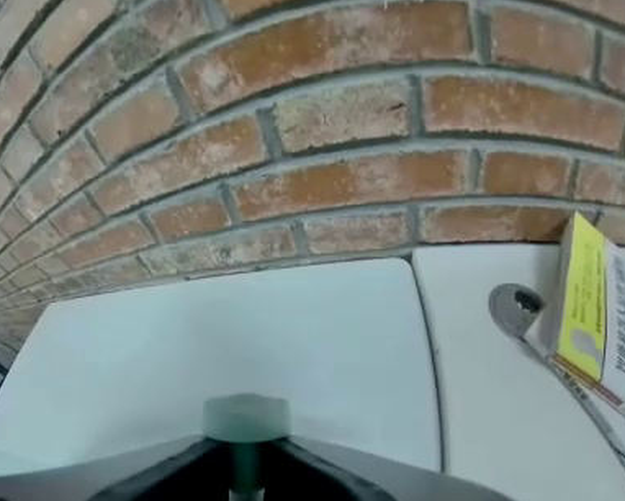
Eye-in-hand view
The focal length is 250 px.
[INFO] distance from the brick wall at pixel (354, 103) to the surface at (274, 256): 18.4 centimetres.
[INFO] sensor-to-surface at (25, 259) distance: 30.8 centimetres.
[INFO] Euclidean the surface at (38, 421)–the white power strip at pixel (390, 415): No white power strip in view.
